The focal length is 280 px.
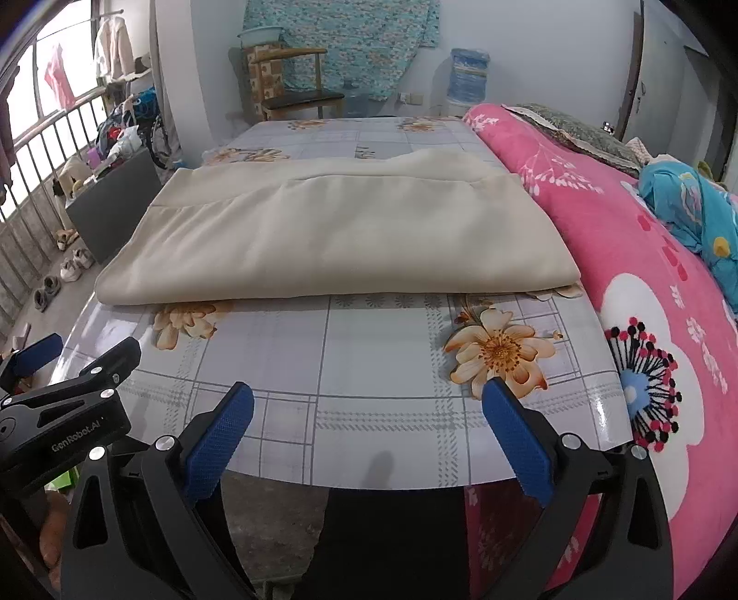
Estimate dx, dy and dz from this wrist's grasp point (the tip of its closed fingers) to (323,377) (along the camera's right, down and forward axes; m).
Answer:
(-0.031, 0.014, 0.066)

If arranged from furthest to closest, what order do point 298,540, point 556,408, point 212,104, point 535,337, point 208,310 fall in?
point 212,104
point 298,540
point 208,310
point 535,337
point 556,408

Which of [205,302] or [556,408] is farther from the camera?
[205,302]

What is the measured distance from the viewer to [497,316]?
224 mm

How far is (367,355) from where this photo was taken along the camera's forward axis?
0.207 metres

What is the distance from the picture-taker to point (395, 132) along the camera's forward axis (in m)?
0.541

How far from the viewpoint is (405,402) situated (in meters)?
0.183

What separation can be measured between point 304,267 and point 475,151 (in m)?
0.438

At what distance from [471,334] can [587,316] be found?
12.3 cm

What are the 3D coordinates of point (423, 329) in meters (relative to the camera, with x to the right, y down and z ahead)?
(0.046, 0.019, 0.220)

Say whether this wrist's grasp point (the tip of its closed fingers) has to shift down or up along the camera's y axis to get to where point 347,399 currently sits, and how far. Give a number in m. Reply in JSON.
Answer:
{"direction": "down", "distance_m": 0.027}

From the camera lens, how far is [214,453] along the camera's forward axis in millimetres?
73

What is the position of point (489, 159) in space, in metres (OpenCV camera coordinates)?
(0.224, -0.263, 0.429)

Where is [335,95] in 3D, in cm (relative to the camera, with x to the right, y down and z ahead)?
(-15.8, -110.9, 119.9)

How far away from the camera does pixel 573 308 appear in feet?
0.694

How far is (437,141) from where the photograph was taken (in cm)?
49.6

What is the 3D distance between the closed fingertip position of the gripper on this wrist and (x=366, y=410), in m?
0.060

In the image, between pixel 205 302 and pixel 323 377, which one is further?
pixel 205 302

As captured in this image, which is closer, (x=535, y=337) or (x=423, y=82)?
(x=535, y=337)

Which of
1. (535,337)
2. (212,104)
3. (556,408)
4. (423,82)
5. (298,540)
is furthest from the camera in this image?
(423,82)

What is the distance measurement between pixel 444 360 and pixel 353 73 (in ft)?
6.807

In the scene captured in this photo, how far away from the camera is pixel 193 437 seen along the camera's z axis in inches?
2.71

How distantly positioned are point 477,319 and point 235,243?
0.218 metres

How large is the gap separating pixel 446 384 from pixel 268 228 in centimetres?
19.1

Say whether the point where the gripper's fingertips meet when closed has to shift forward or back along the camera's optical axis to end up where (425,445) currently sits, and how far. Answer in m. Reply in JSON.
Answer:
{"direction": "forward", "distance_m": 0.034}

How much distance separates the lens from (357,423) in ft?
0.571

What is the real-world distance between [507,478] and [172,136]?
226.4 cm
